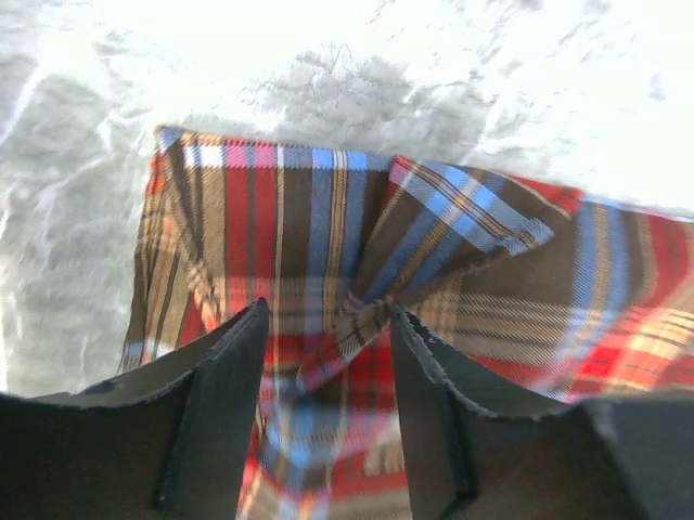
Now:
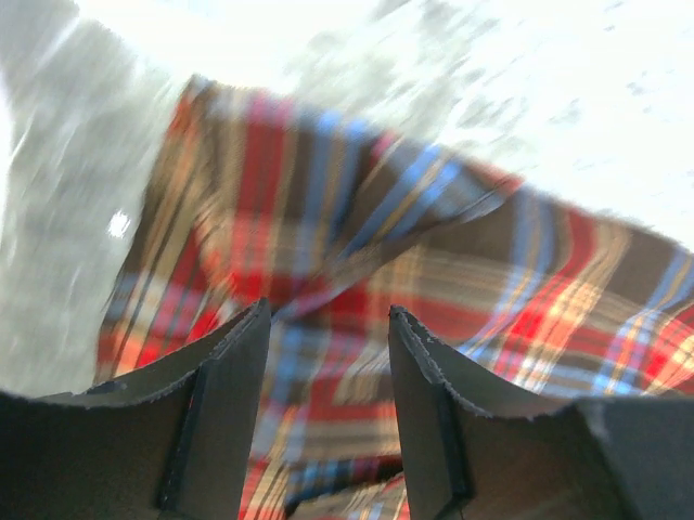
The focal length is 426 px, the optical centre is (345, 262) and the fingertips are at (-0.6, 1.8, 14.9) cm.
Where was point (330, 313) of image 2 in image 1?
[346, 382]
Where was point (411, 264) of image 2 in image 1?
[442, 314]
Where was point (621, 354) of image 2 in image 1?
out of view
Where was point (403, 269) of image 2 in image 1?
[433, 319]
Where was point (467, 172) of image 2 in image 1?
[507, 191]
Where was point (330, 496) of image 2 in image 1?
out of view
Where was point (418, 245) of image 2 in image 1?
[449, 289]
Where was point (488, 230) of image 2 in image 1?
[537, 270]
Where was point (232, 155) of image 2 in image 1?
[215, 210]
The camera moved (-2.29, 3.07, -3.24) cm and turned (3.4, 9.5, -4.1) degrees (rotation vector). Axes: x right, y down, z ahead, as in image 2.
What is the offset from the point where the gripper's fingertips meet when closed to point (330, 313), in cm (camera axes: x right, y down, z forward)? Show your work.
In image 1: (346, 382)
Lens distortion: small
With the camera's turn undone = (346, 382) rotated by (-3.4, -9.5, 4.1) degrees = (264, 409)
Shift in y = 409 − 313 = 96 px
Pixels from centre = 409 − 262 = 147 px
Depth = (focal length × move down − pixels from centre × move ahead) / shift = (426 × 3.07 − 147 × (-3.24)) / 96 = (1307.82 − (-476.28)) / 96 = 1784.1 / 96 = 18.6 cm
Right of the camera = (x − centre x) × depth / focal length = (330 − 345) × 18.6 / 426 = -0.7 cm
Down from the camera = (y − centre y) × depth / focal length = (313 − 262) × 18.6 / 426 = 2.2 cm
Offset = (right, down, depth) − fingertips = (-0.7, 2.2, 18.6) − (-0.6, 1.8, 14.9) = (-0.1, 0.4, 3.7) cm
Between the fingers? no
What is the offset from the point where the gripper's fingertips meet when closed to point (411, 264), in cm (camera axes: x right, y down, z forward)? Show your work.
In image 1: (442, 314)
Lens distortion: small
With the camera's turn undone = (442, 314) rotated by (-3.4, -9.5, 4.1) degrees = (366, 343)
Shift in y = 343 − 264 = 79 px
Pixels from centre = 343 − 262 = 81 px
Depth = (focal length × move down − pixels from centre × move ahead) / shift = (426 × 3.07 − 81 × (-3.24)) / 79 = (1307.82 − (-262.44)) / 79 = 1570.26 / 79 = 19.9 cm
Right of the camera = (x − centre x) × depth / focal length = (411 − 345) × 19.9 / 426 = 3.1 cm
Down from the camera = (y − centre y) × depth / focal length = (264 − 262) × 19.9 / 426 = 0.1 cm
Offset = (right, down, depth) − fingertips = (3.1, 0.1, 19.9) − (-0.6, 1.8, 14.9) = (3.7, -1.7, 5.0) cm
Between the fingers? no
